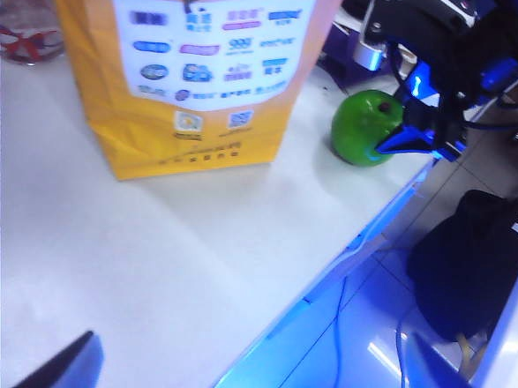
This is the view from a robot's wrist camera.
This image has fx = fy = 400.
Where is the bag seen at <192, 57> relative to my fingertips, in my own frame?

left: 52 mm, up: 24 mm, forward: 186 mm

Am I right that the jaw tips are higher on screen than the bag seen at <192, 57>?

no

